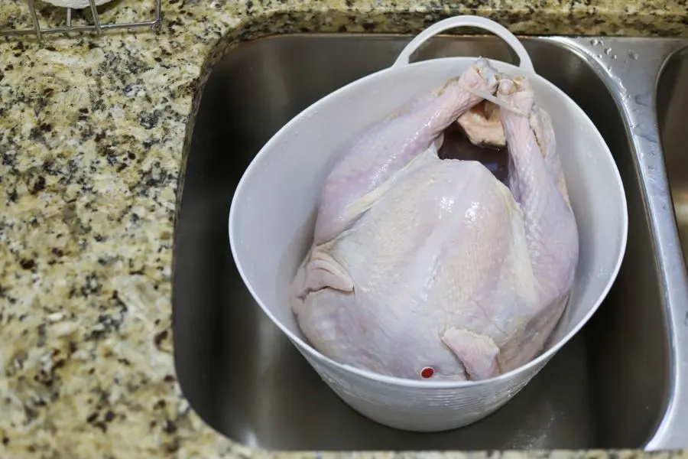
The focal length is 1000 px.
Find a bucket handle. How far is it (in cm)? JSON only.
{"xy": [465, 23], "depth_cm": 85.9}
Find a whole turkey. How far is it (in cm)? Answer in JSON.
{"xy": [442, 242], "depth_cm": 78.9}
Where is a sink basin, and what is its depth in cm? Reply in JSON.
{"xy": [268, 363], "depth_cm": 95.1}
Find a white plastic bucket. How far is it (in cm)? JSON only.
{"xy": [306, 172], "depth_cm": 89.6}
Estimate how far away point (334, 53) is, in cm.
96.8
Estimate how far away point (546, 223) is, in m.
0.820
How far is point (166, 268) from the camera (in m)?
0.774
